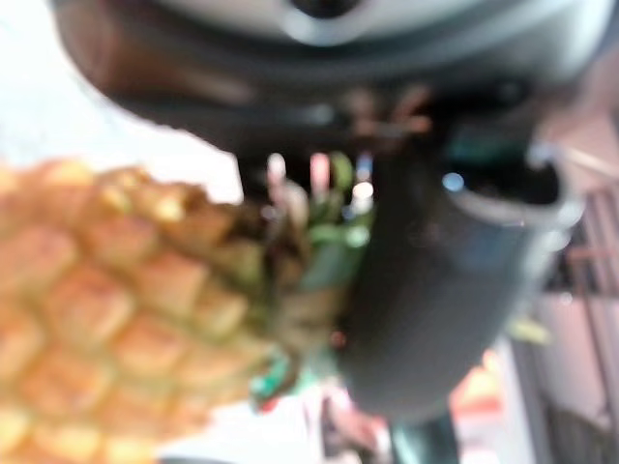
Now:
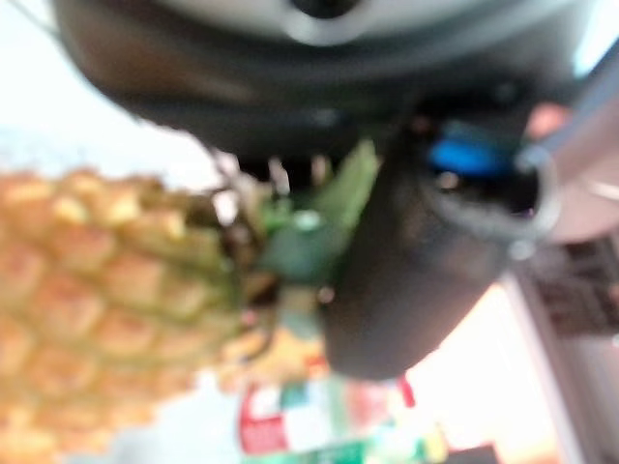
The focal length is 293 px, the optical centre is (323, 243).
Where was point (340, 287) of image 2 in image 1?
on the gripper
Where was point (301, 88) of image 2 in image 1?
on the gripper
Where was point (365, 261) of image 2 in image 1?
on the gripper
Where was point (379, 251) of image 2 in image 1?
on the gripper
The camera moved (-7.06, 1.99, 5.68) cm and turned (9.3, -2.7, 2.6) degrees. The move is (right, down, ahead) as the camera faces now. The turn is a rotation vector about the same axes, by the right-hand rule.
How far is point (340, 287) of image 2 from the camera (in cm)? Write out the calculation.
In image 1: it moves with the camera, so can't triangulate
Depth by eye ~ 7.6 cm
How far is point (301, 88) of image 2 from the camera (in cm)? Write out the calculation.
In image 1: it moves with the camera, so can't triangulate
Depth by eye ~ 4.3 cm
